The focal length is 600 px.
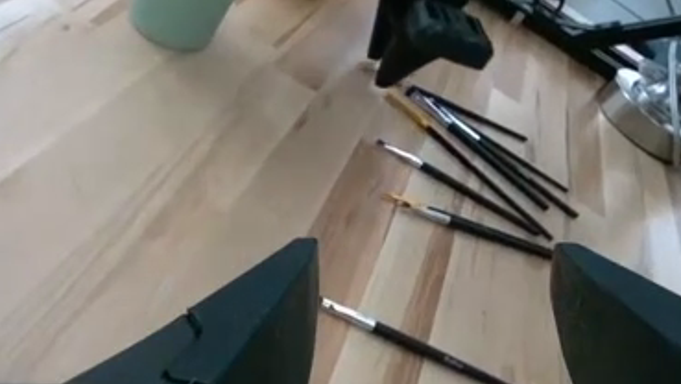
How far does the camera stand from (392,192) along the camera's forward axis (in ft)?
1.330

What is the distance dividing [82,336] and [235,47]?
247mm

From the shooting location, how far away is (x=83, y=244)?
283 millimetres

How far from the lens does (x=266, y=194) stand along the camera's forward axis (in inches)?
13.93

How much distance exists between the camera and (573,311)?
0.307 ft

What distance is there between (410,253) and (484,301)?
2.20 inches

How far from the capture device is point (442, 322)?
13.68 inches

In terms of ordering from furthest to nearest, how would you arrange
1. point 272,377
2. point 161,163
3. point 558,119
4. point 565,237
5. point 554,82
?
point 554,82 > point 558,119 > point 565,237 > point 161,163 > point 272,377

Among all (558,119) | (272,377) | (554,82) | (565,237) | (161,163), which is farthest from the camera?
(554,82)

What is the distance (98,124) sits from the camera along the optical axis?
33.4cm

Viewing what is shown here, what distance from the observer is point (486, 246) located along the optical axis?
0.413 m

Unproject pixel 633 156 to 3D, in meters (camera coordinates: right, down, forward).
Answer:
(0.323, -0.039, 0.632)

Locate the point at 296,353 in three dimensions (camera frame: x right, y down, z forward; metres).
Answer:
(-0.006, 0.024, 0.090)

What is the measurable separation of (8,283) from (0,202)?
43 mm

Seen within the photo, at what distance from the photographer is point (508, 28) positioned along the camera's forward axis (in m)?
0.715

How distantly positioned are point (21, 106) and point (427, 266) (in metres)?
0.244

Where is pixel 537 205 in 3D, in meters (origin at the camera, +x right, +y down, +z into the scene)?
(0.162, 0.011, 0.478)

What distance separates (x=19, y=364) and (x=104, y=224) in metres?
0.076

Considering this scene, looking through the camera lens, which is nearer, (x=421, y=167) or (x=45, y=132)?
(x=45, y=132)

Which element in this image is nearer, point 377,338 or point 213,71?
point 377,338

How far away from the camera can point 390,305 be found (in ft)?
1.113

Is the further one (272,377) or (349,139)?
(349,139)

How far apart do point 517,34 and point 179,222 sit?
1.791 ft
